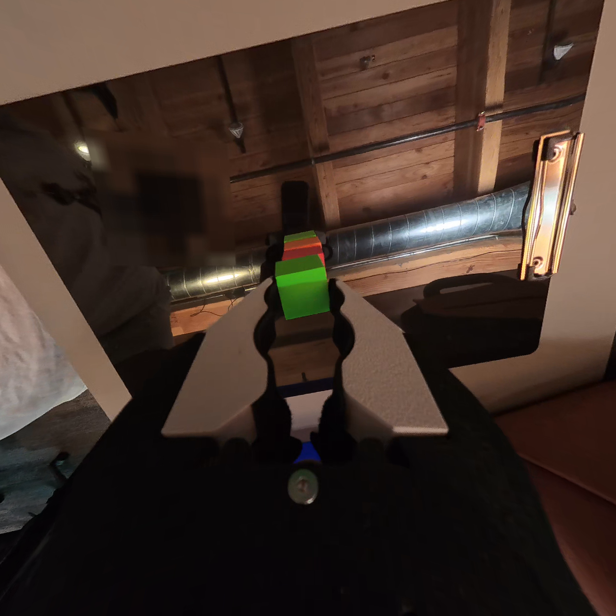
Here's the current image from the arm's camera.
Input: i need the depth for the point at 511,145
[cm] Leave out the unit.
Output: 20.0
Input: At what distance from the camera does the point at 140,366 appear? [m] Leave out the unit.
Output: 0.263
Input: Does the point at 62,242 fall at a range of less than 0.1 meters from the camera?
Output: No
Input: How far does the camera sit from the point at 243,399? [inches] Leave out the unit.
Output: 2.8
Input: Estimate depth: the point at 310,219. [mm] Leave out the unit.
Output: 215
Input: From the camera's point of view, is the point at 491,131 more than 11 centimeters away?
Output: Yes
